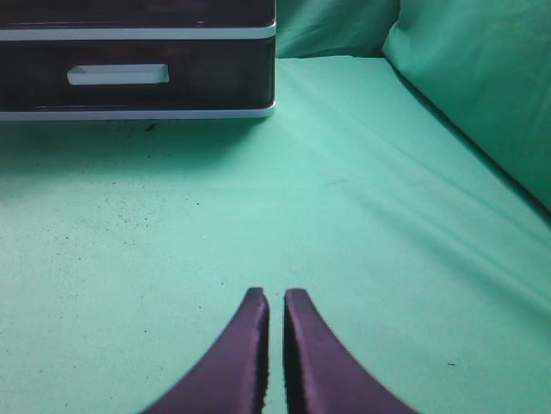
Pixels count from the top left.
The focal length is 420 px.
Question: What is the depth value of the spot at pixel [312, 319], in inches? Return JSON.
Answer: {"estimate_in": 3.7}

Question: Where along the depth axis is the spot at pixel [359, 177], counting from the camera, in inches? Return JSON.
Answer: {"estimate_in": 15.3}

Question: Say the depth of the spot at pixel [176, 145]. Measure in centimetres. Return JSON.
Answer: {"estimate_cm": 44.0}

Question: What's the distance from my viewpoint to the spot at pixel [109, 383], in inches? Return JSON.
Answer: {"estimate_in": 9.3}

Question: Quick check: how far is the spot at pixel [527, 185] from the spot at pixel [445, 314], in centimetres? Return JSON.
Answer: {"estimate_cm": 16.1}

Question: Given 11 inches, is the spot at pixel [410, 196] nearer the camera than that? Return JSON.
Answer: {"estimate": false}

